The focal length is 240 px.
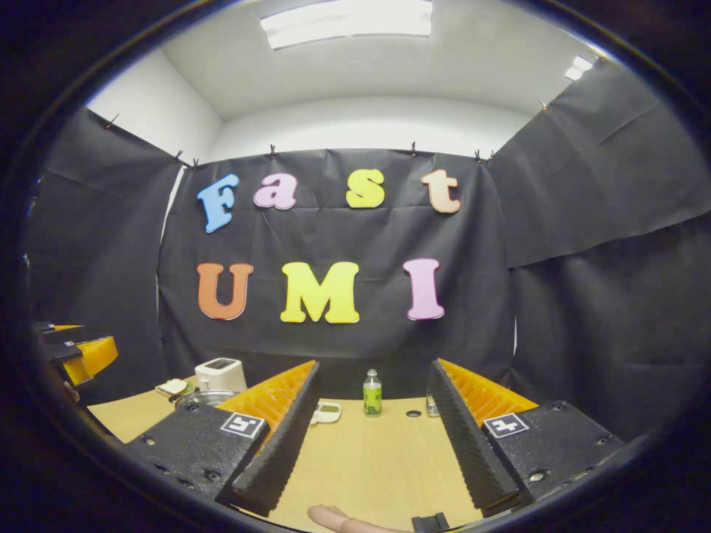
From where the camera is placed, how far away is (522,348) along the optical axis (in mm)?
829

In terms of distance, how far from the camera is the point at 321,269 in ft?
3.62

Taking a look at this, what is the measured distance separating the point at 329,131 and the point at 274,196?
108.0cm

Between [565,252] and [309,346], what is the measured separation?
3.841ft

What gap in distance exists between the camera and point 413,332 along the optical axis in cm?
99.6

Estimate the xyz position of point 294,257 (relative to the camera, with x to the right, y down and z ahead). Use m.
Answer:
(-0.293, -0.051, 1.108)

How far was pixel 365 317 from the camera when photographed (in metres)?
1.03

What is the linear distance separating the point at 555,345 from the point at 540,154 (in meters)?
0.97

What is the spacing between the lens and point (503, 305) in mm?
970

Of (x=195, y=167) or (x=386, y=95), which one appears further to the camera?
(x=386, y=95)

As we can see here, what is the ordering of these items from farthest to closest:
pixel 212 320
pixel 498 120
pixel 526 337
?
pixel 498 120 → pixel 212 320 → pixel 526 337

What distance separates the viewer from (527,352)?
0.79 meters

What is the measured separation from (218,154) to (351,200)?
62.04 inches

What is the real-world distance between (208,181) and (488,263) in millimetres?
1618

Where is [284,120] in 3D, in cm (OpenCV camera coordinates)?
(-70.7, -158.8, 179.6)

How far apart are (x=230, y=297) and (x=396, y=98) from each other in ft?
8.03

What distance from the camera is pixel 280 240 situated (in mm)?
1115

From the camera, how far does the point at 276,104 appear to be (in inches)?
75.60

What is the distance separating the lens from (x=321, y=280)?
1089mm

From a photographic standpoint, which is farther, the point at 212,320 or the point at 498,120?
the point at 498,120

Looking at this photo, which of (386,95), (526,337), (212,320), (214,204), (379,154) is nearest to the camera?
(526,337)

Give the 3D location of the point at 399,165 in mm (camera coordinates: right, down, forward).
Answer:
(246, -670, 1251)

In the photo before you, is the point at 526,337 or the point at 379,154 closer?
the point at 526,337
